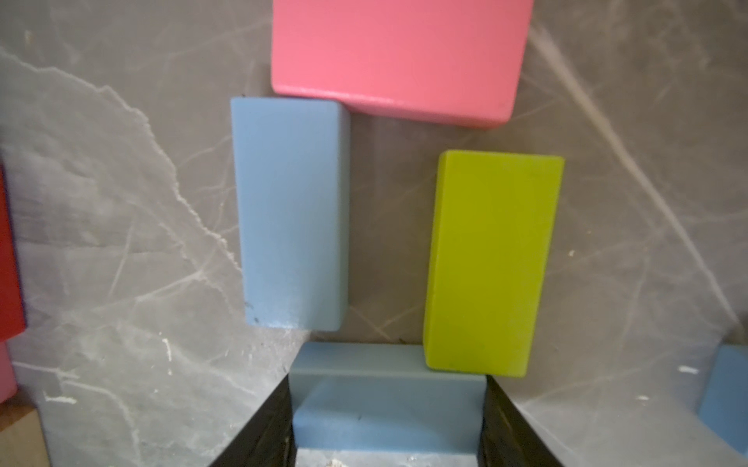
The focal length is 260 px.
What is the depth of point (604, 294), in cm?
8.6
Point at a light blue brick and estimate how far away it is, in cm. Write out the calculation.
Position in the image: (364, 360)
Opposite edges: (291, 394), (484, 401)
Apparent span = √((484 − 291)² + (401 − 394)²) = 193 px
Physical span ≈ 5.8 cm
Distance from the camera = focal length × physical span / apparent span = 260 × 5.8 / 193 = 7.8 cm
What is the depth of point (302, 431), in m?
0.082
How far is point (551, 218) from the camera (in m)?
0.068
